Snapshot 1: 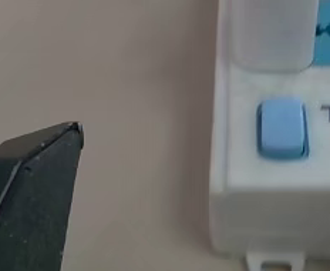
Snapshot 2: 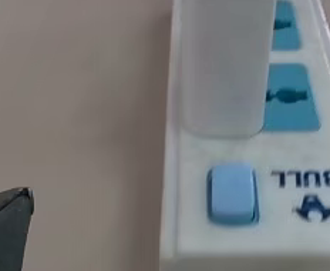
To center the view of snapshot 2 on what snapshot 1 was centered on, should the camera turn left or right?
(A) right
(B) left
B
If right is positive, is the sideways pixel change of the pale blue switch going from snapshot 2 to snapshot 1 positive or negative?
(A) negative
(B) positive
B
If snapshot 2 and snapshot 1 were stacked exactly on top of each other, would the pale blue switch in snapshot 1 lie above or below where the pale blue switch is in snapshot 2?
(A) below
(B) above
B
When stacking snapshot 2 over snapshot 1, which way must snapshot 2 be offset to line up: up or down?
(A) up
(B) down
A
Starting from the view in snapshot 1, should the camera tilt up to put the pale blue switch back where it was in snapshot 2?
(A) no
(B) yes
B
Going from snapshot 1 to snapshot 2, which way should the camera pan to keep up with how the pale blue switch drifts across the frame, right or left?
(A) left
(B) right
A
